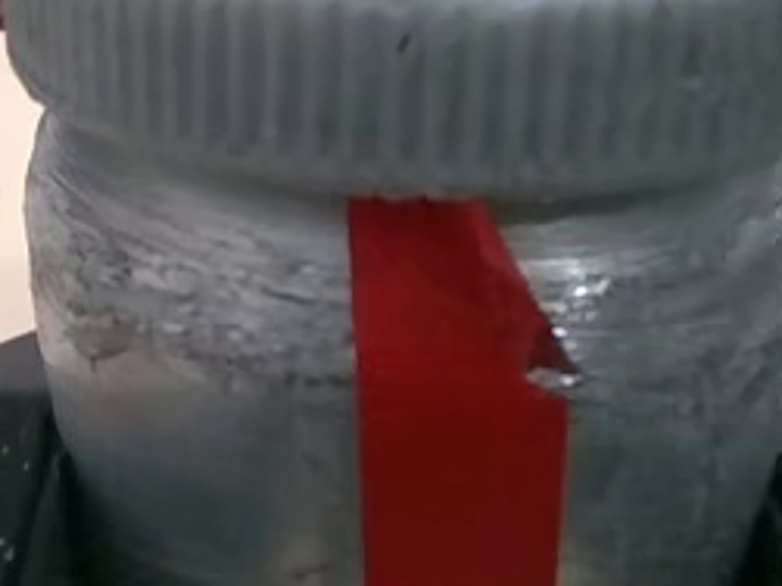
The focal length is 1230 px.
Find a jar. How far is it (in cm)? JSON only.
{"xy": [300, 42], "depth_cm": 5.4}
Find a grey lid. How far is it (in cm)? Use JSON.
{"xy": [356, 7], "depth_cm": 5.3}
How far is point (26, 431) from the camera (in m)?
0.073
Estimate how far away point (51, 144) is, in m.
0.065
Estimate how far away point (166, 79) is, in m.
0.057
